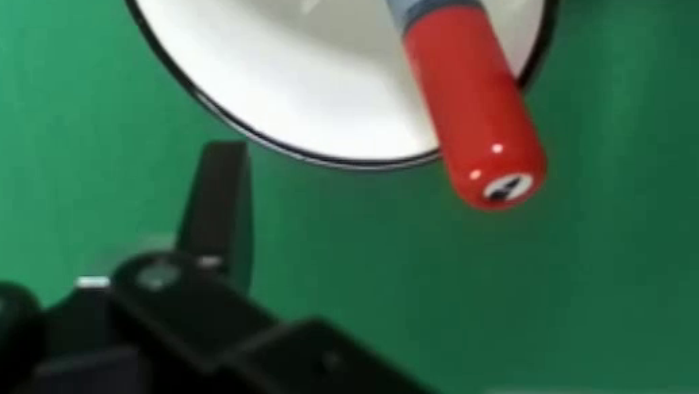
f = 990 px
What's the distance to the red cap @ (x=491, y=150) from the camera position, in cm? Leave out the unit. 17.2
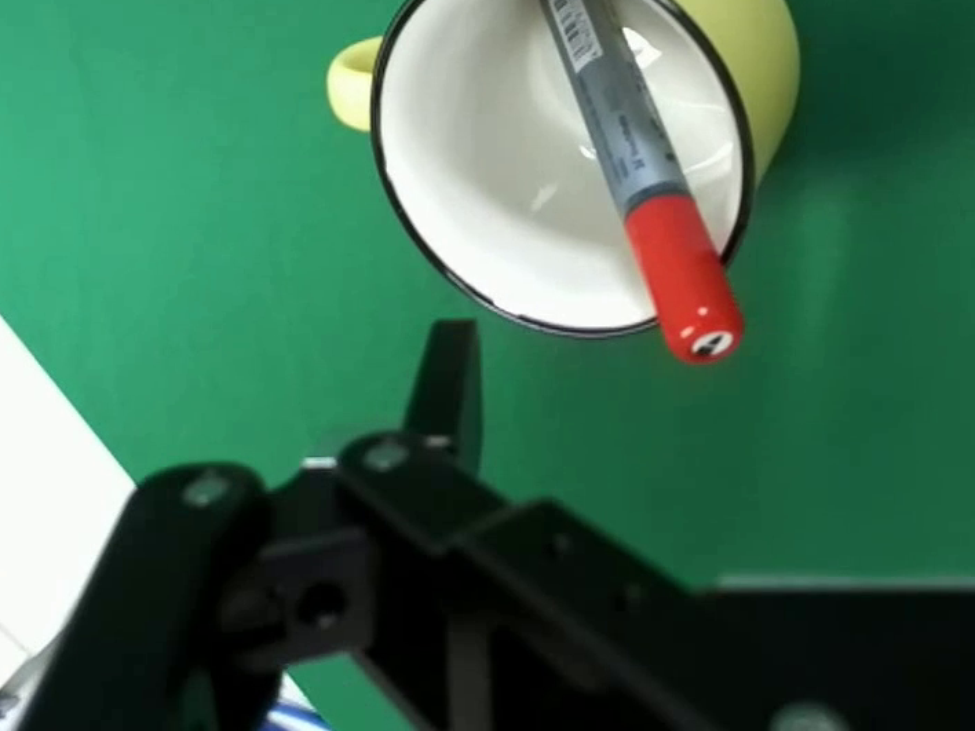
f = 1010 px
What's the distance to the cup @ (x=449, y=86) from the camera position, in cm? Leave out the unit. 26.0
